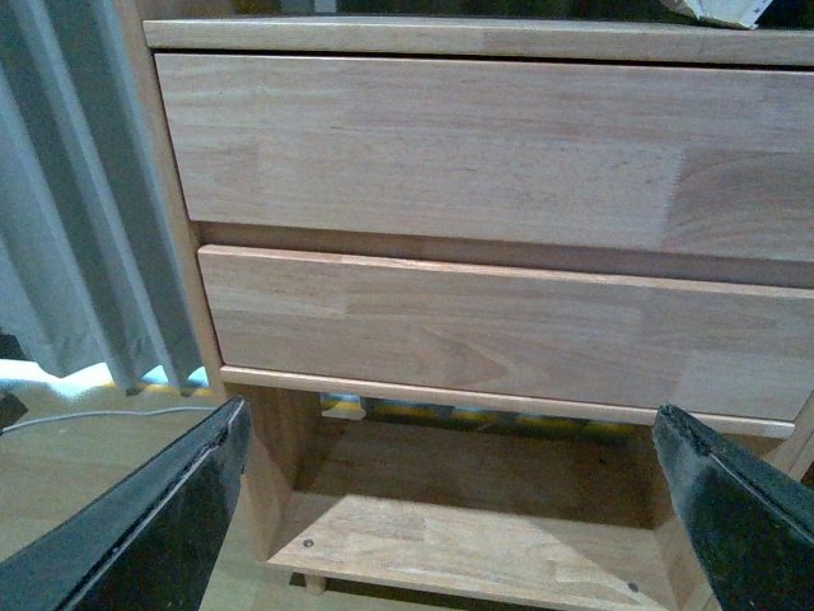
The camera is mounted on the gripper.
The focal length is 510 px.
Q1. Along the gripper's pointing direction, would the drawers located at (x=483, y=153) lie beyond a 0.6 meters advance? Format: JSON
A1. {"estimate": false}

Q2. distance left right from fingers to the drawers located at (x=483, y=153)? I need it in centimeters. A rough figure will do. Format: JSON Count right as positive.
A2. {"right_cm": 5}

